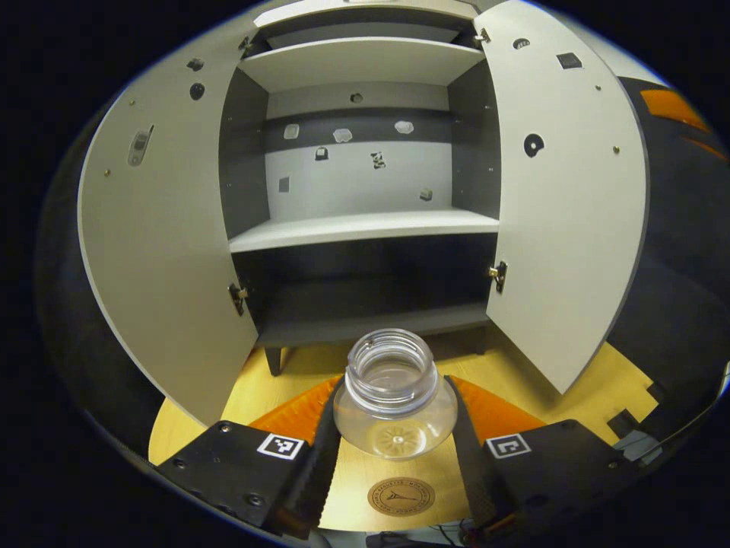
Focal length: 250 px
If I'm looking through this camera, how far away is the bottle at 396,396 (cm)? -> Around 9.2 cm
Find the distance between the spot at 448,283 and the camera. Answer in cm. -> Around 50.5 cm
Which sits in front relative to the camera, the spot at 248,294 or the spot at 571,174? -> The spot at 571,174
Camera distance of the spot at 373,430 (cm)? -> Around 9.5 cm
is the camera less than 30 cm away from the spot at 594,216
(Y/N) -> Y
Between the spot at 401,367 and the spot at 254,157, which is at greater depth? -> The spot at 254,157
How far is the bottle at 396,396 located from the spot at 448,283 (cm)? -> Around 44.8 cm
